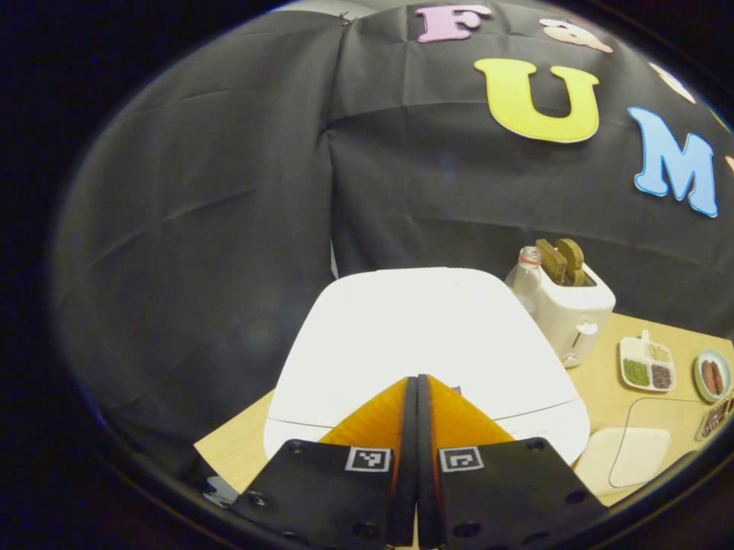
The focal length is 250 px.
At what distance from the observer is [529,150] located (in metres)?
0.446

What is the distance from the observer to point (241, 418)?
322mm

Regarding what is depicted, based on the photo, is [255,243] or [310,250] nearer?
[255,243]

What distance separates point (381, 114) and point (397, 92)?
0.100m

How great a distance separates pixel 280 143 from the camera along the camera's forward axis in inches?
24.61

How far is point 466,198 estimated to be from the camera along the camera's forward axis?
604 mm

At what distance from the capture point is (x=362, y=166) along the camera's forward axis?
728 millimetres

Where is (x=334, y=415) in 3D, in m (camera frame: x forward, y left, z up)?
(0.150, 0.029, -0.115)

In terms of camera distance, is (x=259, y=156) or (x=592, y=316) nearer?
(x=592, y=316)

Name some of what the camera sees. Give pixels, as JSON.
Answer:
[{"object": "white rounded-square rice cooker", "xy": [415, 344]}]

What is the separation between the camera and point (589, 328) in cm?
25.1

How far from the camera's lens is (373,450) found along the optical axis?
6.9 centimetres

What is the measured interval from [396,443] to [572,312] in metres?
0.341

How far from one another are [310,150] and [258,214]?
300 mm

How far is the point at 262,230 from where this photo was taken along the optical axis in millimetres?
686

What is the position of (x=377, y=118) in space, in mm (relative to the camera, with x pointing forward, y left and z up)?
(626, -3, 560)

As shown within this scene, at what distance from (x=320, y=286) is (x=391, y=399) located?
0.808 m
